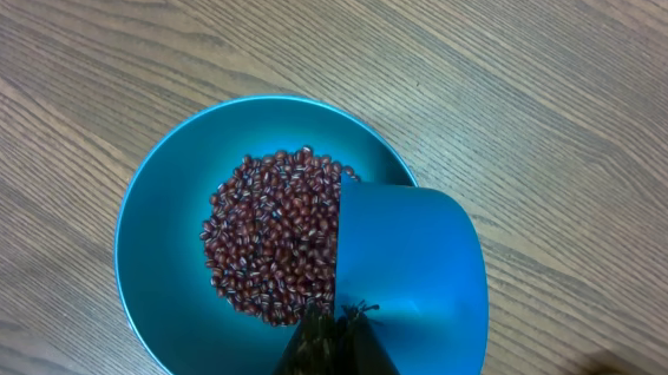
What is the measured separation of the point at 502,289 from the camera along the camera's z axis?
0.291 meters

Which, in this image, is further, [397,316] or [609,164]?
[609,164]

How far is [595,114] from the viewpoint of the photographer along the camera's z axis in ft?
0.936

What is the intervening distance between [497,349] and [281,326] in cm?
17.0

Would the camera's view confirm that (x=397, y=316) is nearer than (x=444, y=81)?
Yes

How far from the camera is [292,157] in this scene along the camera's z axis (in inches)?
9.97

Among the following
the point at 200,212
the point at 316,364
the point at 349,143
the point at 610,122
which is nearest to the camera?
the point at 316,364

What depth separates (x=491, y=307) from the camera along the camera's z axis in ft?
0.957

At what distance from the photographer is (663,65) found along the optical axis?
28.2 cm

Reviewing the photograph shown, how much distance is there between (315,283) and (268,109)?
0.116 m

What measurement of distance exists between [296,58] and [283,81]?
0.068ft

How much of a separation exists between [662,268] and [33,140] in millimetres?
503

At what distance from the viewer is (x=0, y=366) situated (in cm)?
31.6

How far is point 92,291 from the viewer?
0.309 m

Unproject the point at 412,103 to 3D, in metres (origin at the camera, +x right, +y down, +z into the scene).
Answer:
(0.060, -0.065, 0.293)

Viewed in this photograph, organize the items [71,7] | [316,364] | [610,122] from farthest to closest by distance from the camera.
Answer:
[71,7]
[610,122]
[316,364]

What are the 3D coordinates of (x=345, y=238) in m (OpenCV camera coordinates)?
(0.003, 0.015, 0.114)

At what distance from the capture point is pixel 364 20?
0.294 metres

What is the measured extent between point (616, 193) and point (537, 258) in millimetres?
78

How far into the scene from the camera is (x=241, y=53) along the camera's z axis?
0.982 ft

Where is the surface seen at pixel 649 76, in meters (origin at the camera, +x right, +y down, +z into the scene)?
(0.241, -0.085, 0.283)

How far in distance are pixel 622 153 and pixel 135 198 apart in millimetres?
338

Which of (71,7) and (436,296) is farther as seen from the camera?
(71,7)
